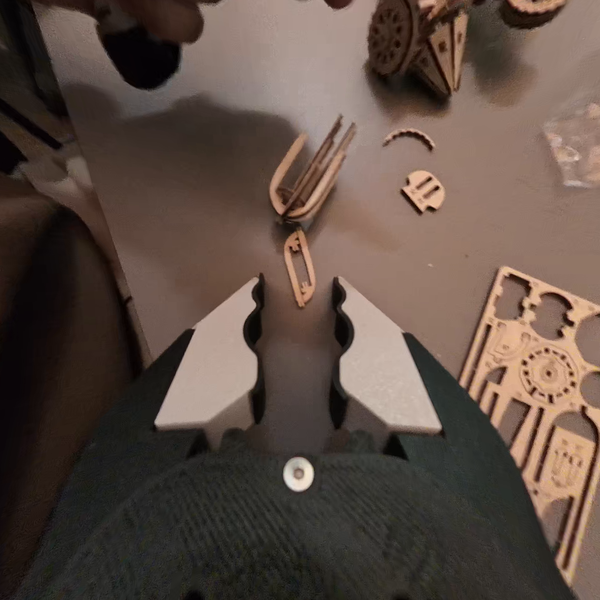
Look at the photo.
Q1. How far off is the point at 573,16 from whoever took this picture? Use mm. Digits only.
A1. 177

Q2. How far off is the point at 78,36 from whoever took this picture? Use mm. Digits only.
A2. 172

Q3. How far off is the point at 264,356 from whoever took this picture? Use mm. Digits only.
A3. 153

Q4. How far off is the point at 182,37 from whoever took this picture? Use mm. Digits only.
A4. 113

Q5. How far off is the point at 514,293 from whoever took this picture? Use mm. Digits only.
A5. 158

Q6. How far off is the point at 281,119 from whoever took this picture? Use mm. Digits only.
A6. 168

